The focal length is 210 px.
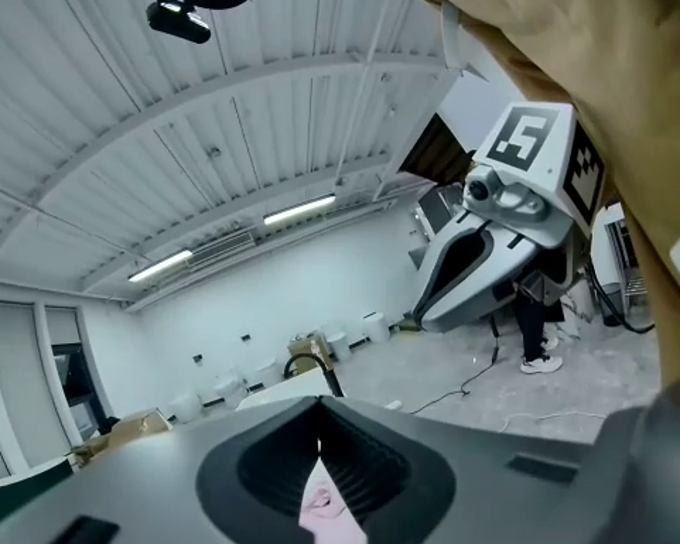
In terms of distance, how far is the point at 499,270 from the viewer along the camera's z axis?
0.452 ft

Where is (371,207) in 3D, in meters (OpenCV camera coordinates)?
(0.656, -1.356, 4.407)

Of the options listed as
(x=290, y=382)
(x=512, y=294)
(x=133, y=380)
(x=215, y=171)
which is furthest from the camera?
(x=133, y=380)

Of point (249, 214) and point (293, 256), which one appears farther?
point (293, 256)

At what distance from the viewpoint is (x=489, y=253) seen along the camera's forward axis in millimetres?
152

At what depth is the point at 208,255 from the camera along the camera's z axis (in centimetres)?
324.2

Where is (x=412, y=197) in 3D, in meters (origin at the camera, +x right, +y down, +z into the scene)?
(1.808, -1.876, 5.186)

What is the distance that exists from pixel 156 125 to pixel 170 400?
466.4 centimetres

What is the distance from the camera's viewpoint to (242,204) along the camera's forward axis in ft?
8.899

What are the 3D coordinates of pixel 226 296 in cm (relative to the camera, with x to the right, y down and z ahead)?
(-220.7, 44.8, 379.4)

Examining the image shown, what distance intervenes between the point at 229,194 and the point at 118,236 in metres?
1.610

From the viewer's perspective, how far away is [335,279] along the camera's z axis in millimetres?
4330

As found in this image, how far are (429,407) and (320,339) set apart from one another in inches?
92.42

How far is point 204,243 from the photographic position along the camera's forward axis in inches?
126.25

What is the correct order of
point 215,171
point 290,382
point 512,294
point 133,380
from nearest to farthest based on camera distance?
point 512,294, point 290,382, point 215,171, point 133,380

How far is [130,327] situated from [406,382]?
484.5cm

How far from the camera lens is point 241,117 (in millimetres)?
1658

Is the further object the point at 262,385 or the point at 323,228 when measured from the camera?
the point at 323,228

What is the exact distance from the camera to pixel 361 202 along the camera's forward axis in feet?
15.106

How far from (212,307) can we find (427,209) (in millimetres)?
4255

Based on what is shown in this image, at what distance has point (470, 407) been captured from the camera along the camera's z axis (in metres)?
1.204

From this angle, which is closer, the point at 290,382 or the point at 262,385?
the point at 290,382

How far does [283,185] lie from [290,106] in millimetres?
1195
